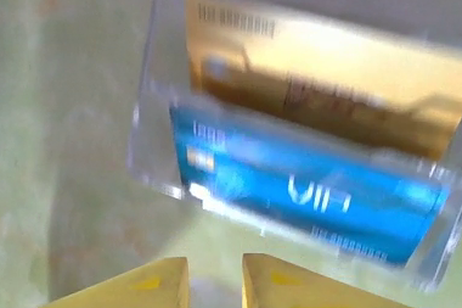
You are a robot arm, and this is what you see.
Input: Where would you grab the blue card at (325, 195), its right or left side, to pull it out toward the nearest side edge of the image?
Output: right
Input: Moving your eyes downward from the top of the picture, which do you hit first: the gold card at (337, 74) or the blue card at (325, 195)?
Output: the gold card
Input: Poking the gold card at (337, 74) so it moves toward the image's vertical centre line: right or left side?
Output: right
